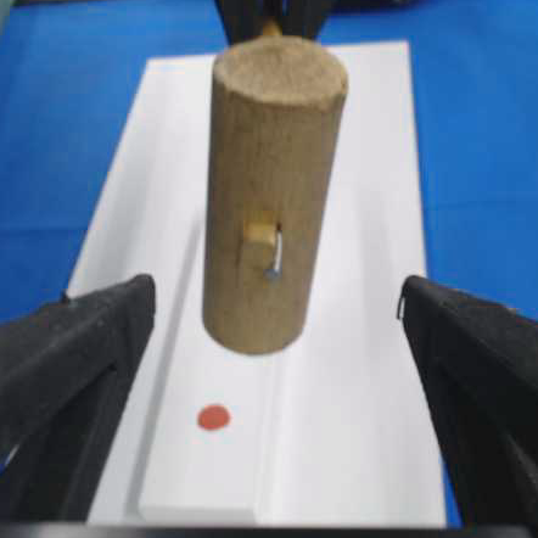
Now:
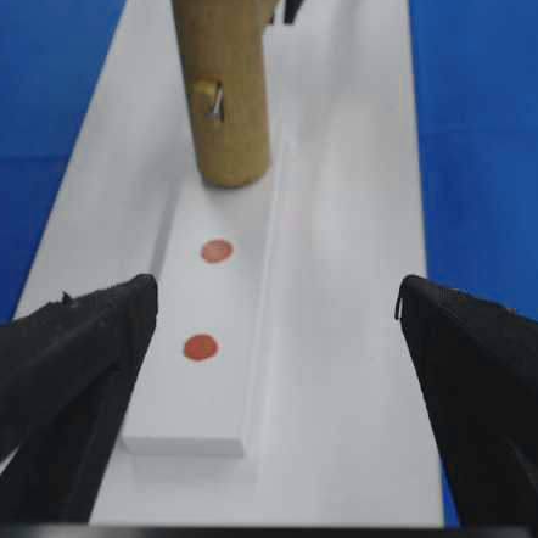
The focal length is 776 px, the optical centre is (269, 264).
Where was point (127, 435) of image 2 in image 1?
[143, 504]
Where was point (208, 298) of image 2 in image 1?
[222, 370]
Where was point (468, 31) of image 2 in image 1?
[469, 111]
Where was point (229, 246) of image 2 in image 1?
hidden
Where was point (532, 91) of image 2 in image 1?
[531, 169]
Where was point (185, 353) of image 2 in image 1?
[199, 423]
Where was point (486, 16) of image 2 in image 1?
[486, 97]
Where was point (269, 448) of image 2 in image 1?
[280, 517]
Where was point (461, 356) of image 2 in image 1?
on the gripper
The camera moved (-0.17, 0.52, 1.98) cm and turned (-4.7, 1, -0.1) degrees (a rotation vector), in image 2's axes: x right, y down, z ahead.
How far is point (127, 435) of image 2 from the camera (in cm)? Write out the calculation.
Match in image 1: (143, 504)
Lens distortion: small
Without the rotation = (143, 504) rotated by (4.7, -1, 0.1) degrees = (132, 436)
Parallax in x = 132 - 127 = 5 px, too small to triangulate
Estimated depth ≈ 35.1 cm
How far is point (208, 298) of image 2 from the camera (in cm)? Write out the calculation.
Match in image 1: (222, 370)
Lens distortion: small
Without the rotation = (222, 370) rotated by (4.7, -1, 0.1) degrees = (209, 306)
Parallax in y = 306 - 298 = 8 px, too small to triangulate
Estimated depth ≈ 39.7 cm
